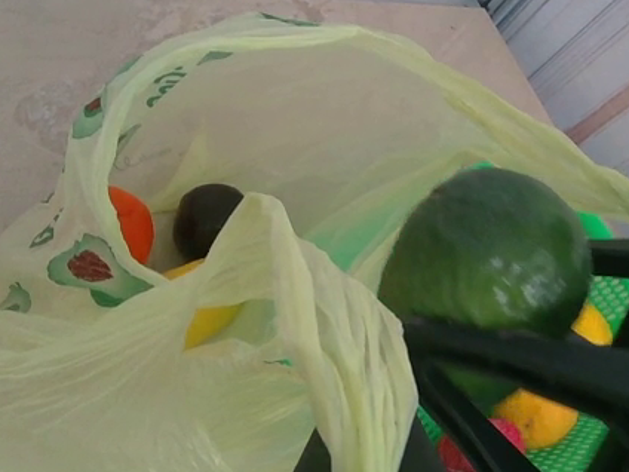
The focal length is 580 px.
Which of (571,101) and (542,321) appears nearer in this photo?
(542,321)

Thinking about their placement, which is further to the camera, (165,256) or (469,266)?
(165,256)

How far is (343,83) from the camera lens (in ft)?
2.059

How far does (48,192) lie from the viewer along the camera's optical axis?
0.443 metres

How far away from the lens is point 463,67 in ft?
2.459

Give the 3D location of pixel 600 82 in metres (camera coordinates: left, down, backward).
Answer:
(-0.405, -0.217, -0.778)

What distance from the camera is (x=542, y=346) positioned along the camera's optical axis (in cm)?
13.8

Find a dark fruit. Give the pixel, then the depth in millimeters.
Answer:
[205, 217], 429 millimeters

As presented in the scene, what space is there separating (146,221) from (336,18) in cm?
39.5

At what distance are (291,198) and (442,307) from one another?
15.06 inches

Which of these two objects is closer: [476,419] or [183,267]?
[476,419]

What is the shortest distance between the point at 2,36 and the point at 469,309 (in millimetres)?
479

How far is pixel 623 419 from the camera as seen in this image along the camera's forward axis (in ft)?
0.392

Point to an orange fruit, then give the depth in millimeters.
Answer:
(134, 223), 395 millimeters

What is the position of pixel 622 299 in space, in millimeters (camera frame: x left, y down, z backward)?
(-307, 63, -558)

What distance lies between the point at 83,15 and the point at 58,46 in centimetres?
4.6

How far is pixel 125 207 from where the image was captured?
1.301 ft

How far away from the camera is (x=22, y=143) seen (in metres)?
0.450

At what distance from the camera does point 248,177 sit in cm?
52.0

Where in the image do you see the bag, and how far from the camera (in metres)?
(334, 131), 0.592 metres
